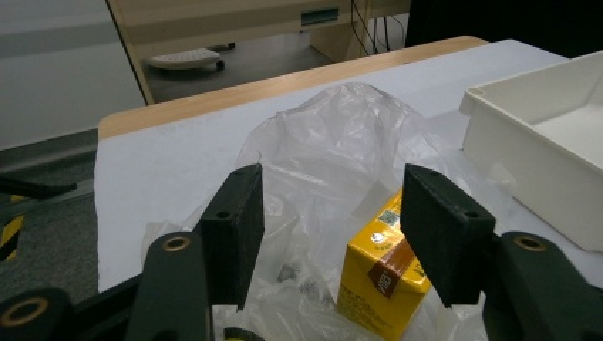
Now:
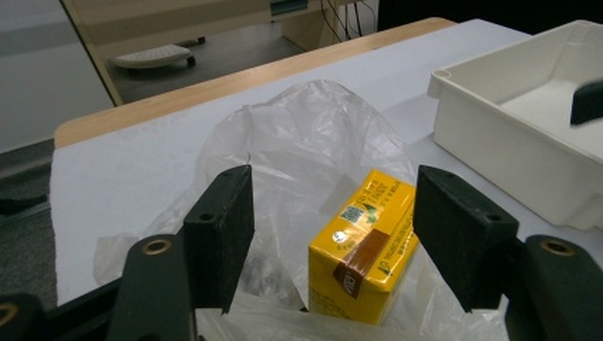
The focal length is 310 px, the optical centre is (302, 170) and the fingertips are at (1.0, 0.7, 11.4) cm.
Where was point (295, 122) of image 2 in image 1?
[326, 127]
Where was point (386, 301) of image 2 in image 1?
[419, 303]
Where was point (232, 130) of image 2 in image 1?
[267, 136]
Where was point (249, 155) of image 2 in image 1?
[284, 161]
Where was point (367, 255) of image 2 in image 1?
[404, 256]
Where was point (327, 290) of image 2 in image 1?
[360, 289]
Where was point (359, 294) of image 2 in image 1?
[393, 294]
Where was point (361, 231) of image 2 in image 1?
[398, 234]
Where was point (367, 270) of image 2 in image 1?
[404, 271]
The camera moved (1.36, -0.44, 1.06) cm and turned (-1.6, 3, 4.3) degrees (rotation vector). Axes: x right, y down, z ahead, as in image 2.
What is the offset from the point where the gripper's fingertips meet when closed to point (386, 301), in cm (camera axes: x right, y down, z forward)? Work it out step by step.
Match in image 1: (419, 303)
Lens distortion: small
Without the rotation = (419, 303) rotated by (1.6, -3, -4.3) degrees = (409, 282)
Shift in x = 409 - 386 = 23 px
Pixels from centre = 409 - 302 = 107 px
Depth = (focal length · move right - pixels from centre · move ahead) / shift = (310 · 1.36 - 107 · 1.06) / 23 = (421.6 - 113.42) / 23 = 308.18 / 23 = 13.4 cm
Right of the camera = (x - centre x) · depth / focal length = (386 - 302) · 13.4 / 310 = 3.6 cm
Down from the camera = (y - centre y) · depth / focal length = (301 - 170) · 13.4 / 310 = 5.7 cm
Offset = (right, down, depth) - fingertips = (3.6, 5.7, 13.4) - (1.0, 0.7, 11.4) = (2.6, 5.0, 2.0) cm
Would the fingertips close on that exact spot? no
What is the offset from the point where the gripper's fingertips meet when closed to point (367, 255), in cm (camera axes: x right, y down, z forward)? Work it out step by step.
Match in image 1: (404, 256)
Lens distortion: small
Without the rotation = (404, 256) rotated by (1.6, -3, -4.3) degrees = (391, 238)
Shift in x = 391 - 367 = 24 px
Pixels from centre = 391 - 302 = 89 px
Depth = (focal length · move right - pixels from centre · move ahead) / shift = (310 · 1.36 - 89 · 1.06) / 24 = (421.6 - 94.34) / 24 = 327.26 / 24 = 13.6 cm
Right of the camera = (x - centre x) · depth / focal length = (367 - 302) · 13.6 / 310 = 2.9 cm
Down from the camera = (y - centre y) · depth / focal length = (255 - 170) · 13.6 / 310 = 3.7 cm
Offset = (right, down, depth) - fingertips = (2.9, 3.7, 13.6) - (1.0, 0.7, 11.4) = (1.9, 3.0, 2.2) cm
Would the fingertips close on that exact spot? no
